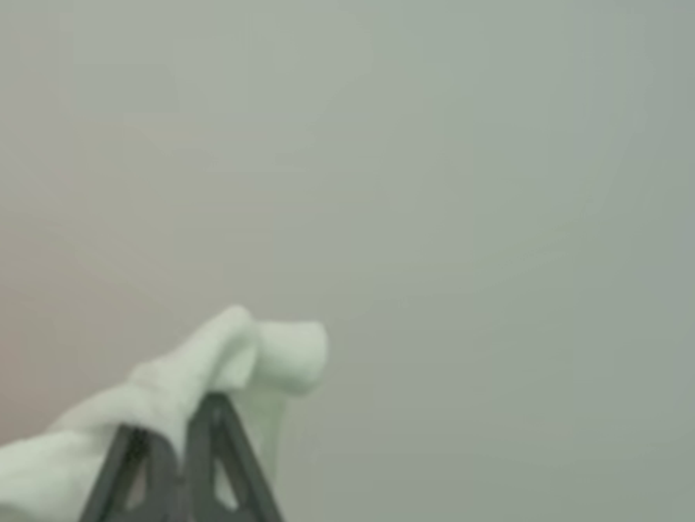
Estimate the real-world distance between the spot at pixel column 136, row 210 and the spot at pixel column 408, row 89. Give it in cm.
I get 10.3 centimeters.

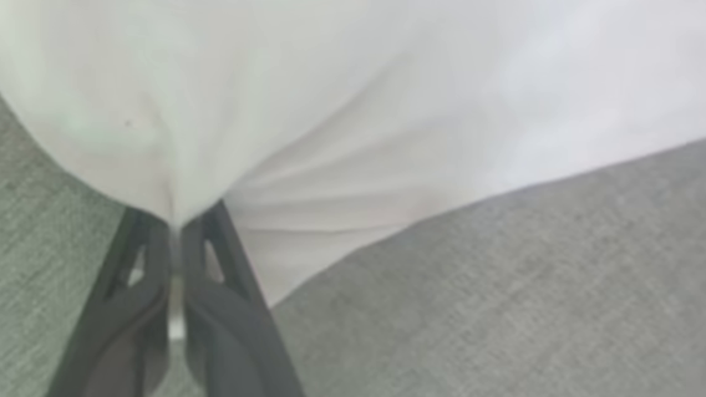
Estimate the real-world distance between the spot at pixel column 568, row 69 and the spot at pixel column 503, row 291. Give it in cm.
I get 4.2 centimeters.

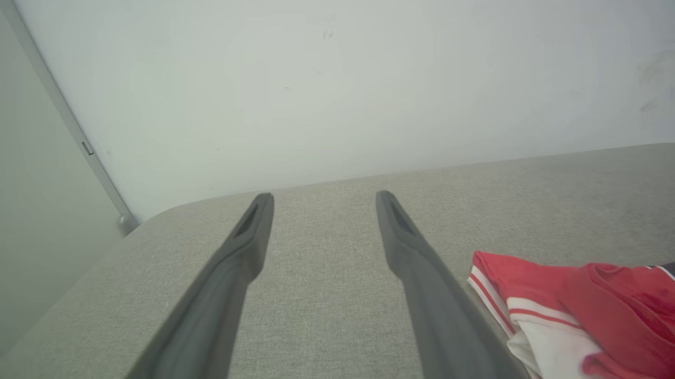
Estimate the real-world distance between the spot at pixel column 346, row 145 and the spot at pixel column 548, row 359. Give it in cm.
I get 54.0 centimeters.

